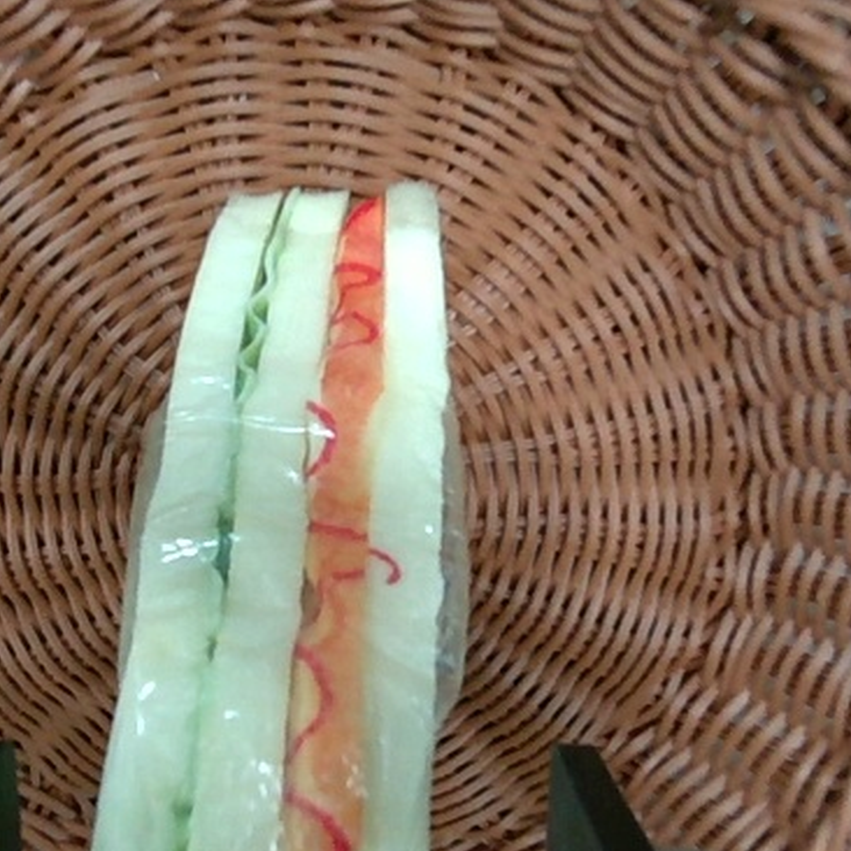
**Question:** Relative move from jaws to the basket near 724,366? No need to be exact.
**Answer:** Right by 10cm, then up by 7cm, then forward by 6cm.

